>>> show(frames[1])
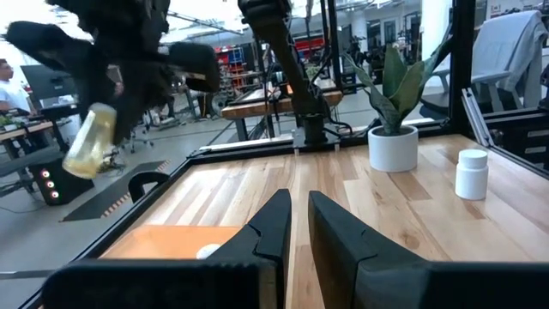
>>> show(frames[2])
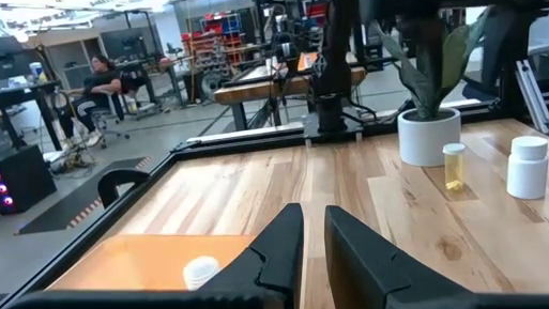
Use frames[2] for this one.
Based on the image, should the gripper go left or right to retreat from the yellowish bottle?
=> Left.
